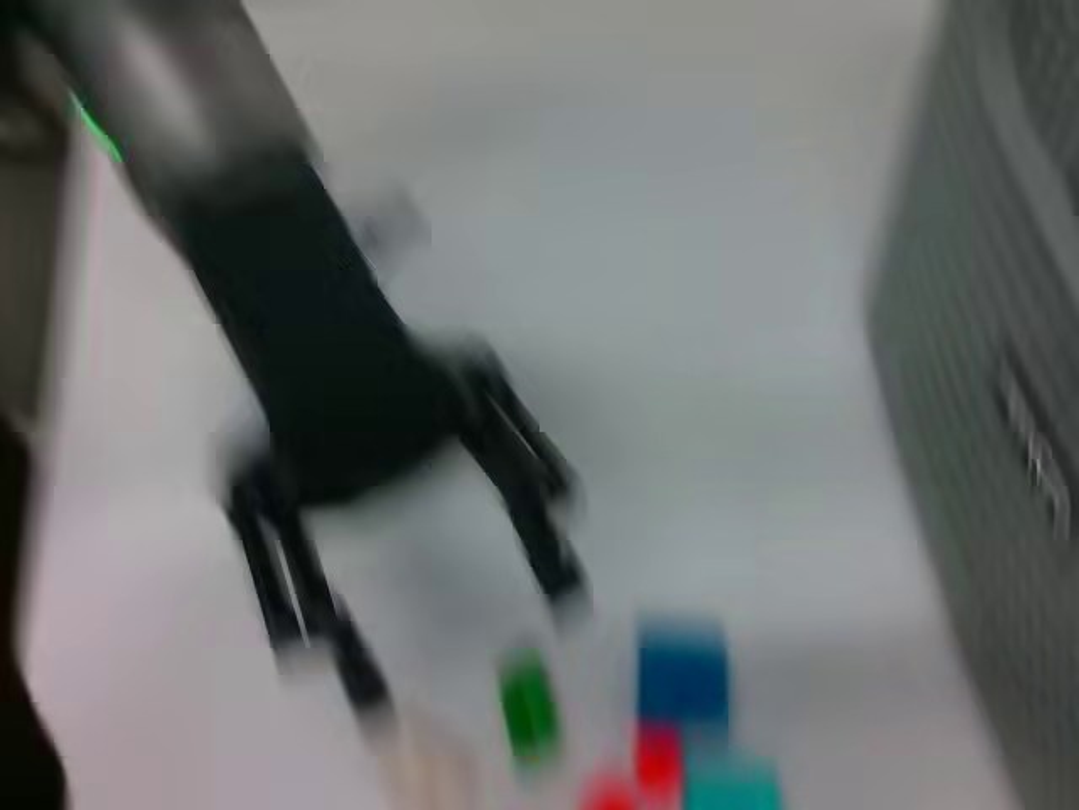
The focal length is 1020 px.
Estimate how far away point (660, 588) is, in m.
0.372
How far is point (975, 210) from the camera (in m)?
0.305
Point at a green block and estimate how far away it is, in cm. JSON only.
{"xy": [530, 709], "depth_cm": 32.4}
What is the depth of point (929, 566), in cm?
37.3
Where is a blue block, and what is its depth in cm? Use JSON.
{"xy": [683, 674], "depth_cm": 33.1}
